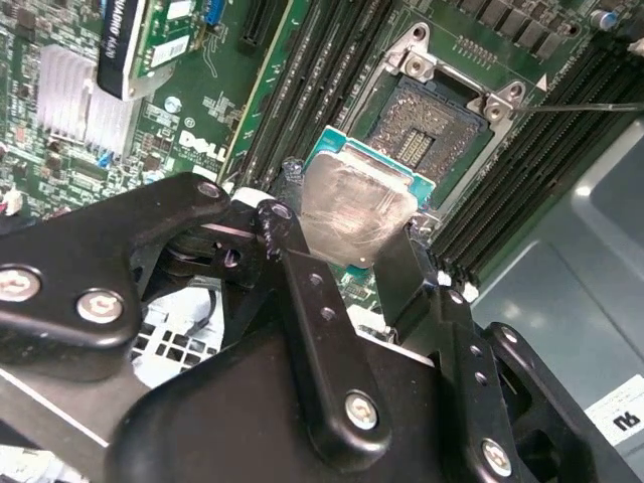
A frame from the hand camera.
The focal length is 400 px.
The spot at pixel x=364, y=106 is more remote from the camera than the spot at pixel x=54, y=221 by 12.7 cm.
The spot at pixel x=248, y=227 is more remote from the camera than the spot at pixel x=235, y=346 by 3.8 cm.
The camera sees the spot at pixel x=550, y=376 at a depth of 10.4 cm.
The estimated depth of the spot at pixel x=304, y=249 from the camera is 10.3 cm.
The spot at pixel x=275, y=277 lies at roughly 9.0 cm from the camera.
